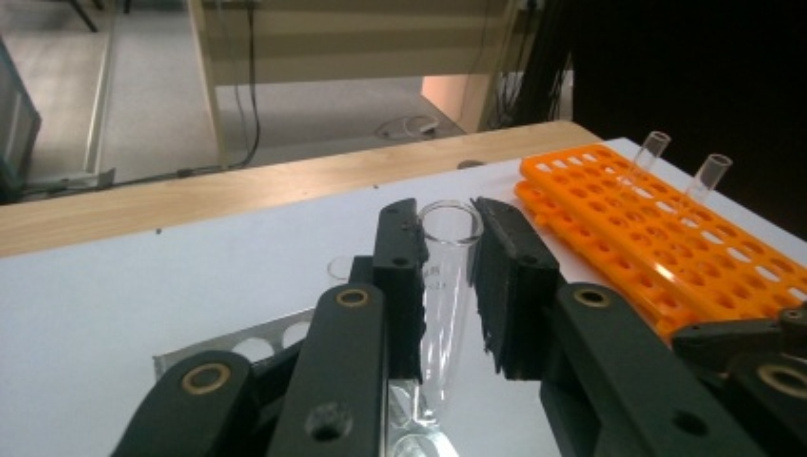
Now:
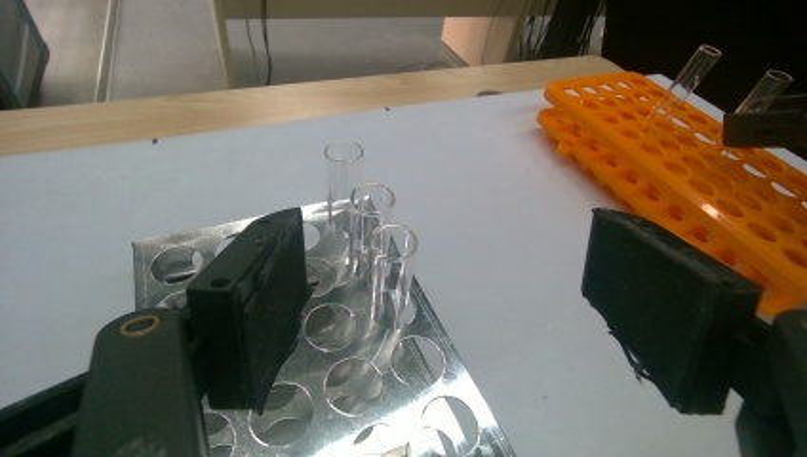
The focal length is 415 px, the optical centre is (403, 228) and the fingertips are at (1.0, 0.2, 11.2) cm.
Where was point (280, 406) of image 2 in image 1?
out of view
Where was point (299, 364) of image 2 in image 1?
out of view
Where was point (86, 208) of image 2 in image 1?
[96, 305]
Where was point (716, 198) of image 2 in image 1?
[679, 267]
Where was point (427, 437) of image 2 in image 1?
out of view
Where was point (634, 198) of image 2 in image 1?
[607, 266]
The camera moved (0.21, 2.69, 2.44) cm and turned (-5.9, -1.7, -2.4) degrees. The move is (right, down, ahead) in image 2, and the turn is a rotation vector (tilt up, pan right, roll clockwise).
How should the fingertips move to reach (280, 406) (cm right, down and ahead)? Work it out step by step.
Same point in image 1: out of view, so can't triangulate
Depth by eye ≈ 12.7 cm
Right of the camera = (x - centre x) · depth / focal length = (280 - 403) · 12.7 / 415 = -3.8 cm
Down from the camera = (y - centre y) · depth / focal length = (406 - 228) · 12.7 / 415 = 5.4 cm
Offset = (right, down, depth) - fingertips = (-3.8, 5.4, 12.7) - (1.0, 0.2, 11.2) = (-4.8, 5.2, 1.5) cm
Would the fingertips close on that exact spot? no
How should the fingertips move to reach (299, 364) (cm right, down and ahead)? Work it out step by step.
Same point in image 1: out of view, so can't triangulate
Depth by eye ≈ 13.7 cm
Right of the camera = (x - centre x) · depth / focal length = (299 - 403) · 13.7 / 415 = -3.4 cm
Down from the camera = (y - centre y) · depth / focal length = (364 - 228) · 13.7 / 415 = 4.5 cm
Offset = (right, down, depth) - fingertips = (-3.4, 4.5, 13.7) - (1.0, 0.2, 11.2) = (-4.4, 4.3, 2.5) cm
Would the fingertips close on that exact spot? no
